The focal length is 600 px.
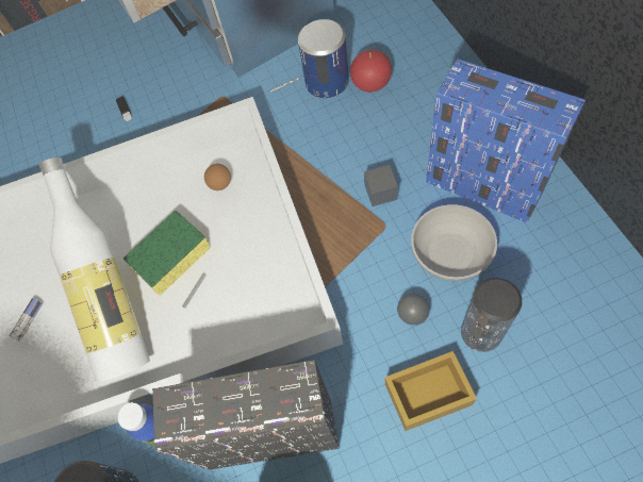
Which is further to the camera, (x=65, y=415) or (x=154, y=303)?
(x=154, y=303)

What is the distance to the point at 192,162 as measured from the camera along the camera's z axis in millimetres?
975

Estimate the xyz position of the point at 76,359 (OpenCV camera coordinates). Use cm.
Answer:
(-35.7, 17.2, 84.2)

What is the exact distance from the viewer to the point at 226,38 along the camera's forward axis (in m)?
0.97

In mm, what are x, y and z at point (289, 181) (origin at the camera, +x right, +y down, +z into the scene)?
(-52, -94, 944)

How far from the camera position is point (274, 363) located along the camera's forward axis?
0.80m

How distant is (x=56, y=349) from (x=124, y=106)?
0.44 meters

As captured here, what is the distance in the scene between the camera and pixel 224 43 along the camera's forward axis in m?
1.00

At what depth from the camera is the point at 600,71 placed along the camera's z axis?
0.75 metres

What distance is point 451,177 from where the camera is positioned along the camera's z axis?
0.88m

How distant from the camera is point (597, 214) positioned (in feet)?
2.87

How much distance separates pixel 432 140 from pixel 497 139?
0.10 meters

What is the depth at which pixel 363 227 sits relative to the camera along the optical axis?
2.942 ft

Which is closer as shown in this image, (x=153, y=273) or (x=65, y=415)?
(x=65, y=415)

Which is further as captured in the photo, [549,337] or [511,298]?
[549,337]

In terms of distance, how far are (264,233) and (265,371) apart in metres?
0.33

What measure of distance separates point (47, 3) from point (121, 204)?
512 mm
